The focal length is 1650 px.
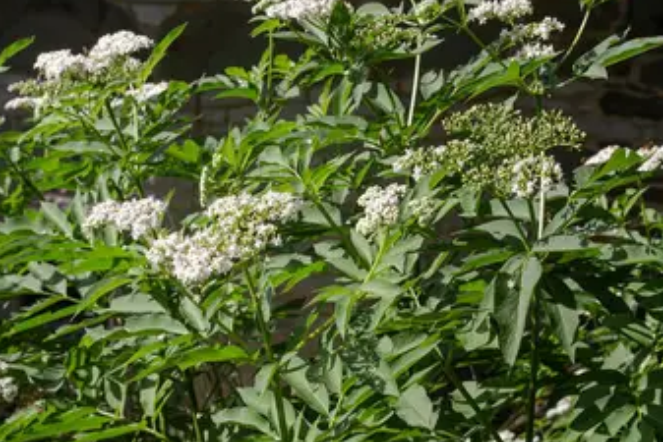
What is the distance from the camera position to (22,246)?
3.76 meters

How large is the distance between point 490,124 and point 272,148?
55 centimetres

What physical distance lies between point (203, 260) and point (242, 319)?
2.15 ft

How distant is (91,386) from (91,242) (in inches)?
12.3

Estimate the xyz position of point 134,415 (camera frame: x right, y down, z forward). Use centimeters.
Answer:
(-48, 47, 399)

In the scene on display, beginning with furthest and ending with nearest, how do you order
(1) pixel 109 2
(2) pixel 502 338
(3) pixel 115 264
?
1. (1) pixel 109 2
2. (3) pixel 115 264
3. (2) pixel 502 338

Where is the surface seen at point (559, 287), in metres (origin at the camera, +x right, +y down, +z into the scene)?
(0.41, 0.12, 2.96)

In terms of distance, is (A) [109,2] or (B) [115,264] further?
(A) [109,2]

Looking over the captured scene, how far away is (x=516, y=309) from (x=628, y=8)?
22.9 ft

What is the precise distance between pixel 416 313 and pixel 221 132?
226 inches

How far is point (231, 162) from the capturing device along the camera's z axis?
360cm

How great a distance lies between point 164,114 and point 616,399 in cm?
158

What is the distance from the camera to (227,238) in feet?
9.38

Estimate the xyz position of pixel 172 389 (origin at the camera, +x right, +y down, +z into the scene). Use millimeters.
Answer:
(-357, 379, 3684)

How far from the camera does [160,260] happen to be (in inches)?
115

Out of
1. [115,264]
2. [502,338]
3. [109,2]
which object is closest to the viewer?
[502,338]

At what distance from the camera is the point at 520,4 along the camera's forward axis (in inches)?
150

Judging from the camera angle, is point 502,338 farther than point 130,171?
No

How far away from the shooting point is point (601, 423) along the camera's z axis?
289 cm

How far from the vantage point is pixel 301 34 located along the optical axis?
12.8 ft

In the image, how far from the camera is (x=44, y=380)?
358 centimetres

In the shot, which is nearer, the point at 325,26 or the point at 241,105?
the point at 325,26

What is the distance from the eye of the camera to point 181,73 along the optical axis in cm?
876
